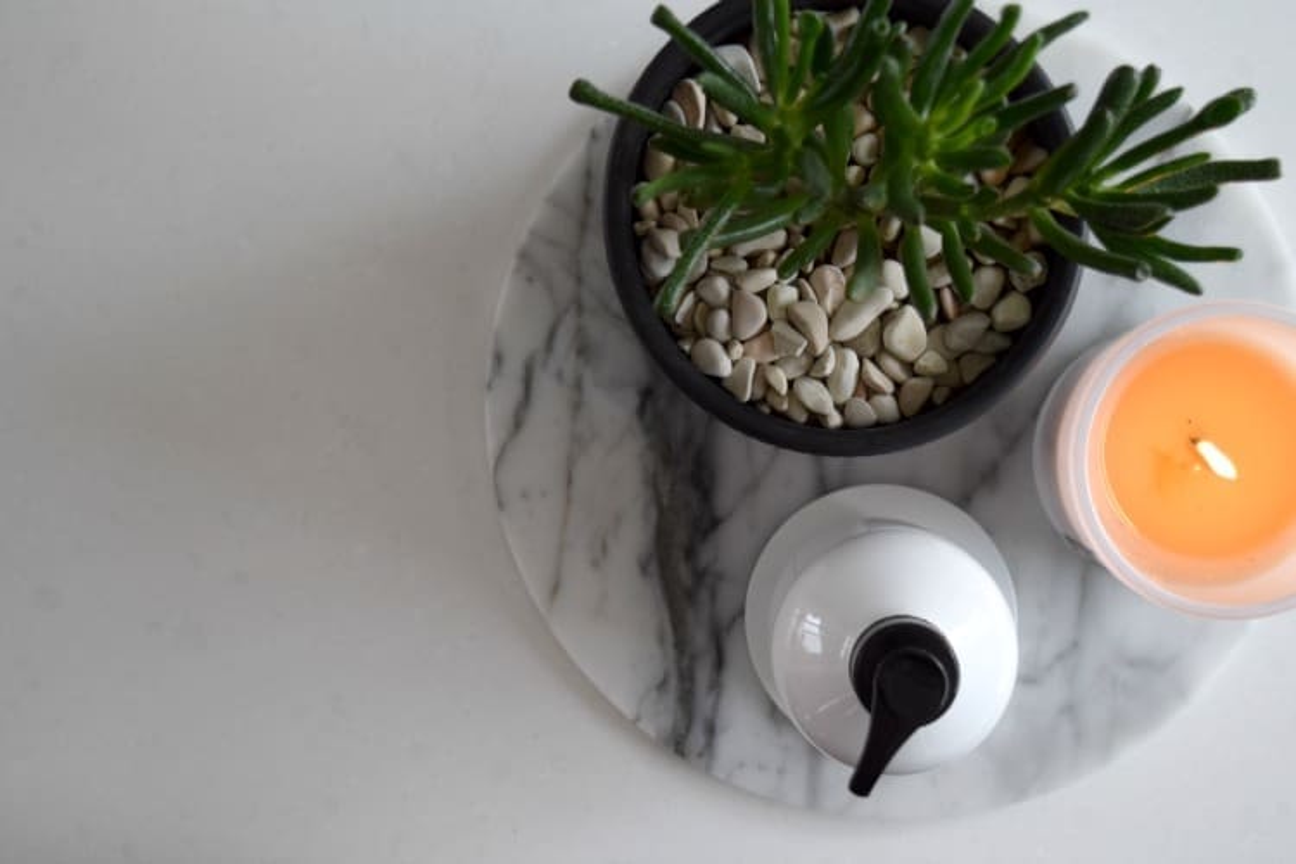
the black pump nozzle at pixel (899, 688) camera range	52.0 cm
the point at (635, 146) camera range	55.3 cm
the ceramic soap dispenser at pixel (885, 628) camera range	53.9 cm
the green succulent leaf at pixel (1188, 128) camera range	50.5 cm
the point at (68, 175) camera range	66.0 cm
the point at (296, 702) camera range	66.2 cm
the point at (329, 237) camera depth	64.8 cm
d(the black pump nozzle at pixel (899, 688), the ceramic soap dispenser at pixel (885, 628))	2.3 cm
